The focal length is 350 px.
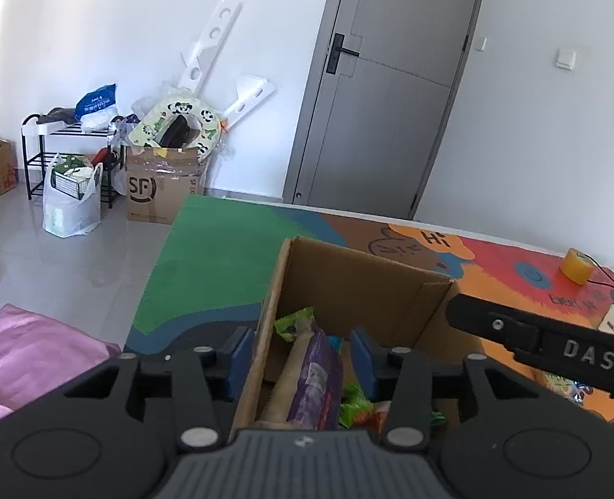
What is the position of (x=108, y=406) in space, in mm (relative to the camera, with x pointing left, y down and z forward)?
(44, 35, 63)

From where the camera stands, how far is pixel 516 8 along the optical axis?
1.198 m

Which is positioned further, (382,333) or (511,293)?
(511,293)

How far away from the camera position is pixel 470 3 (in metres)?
1.499

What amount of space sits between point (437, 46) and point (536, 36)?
25.51 inches

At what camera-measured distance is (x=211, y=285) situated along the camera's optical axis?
1.196ft

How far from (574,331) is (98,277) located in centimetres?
155.1

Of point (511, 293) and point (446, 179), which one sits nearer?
point (511, 293)

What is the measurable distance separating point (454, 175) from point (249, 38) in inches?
51.68

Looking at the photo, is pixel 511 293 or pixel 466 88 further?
pixel 466 88

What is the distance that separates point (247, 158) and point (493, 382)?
193.5 cm

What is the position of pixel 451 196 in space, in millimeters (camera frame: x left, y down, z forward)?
(-792, -294, 1797)

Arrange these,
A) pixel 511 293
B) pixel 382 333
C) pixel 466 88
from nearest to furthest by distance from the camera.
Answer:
pixel 382 333 < pixel 511 293 < pixel 466 88

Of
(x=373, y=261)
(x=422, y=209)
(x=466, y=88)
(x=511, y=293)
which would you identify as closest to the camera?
(x=373, y=261)

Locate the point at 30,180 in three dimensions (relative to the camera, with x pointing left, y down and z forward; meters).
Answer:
(1.702, -0.434, 1.638)

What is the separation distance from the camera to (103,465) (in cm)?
4.5

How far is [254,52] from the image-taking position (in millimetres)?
1586

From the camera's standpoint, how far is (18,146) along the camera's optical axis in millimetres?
1606

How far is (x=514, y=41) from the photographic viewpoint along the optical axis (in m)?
1.265

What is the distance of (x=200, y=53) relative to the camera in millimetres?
1462

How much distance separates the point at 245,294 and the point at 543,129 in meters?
1.394

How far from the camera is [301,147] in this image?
1899 mm

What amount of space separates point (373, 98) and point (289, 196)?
2.478 feet
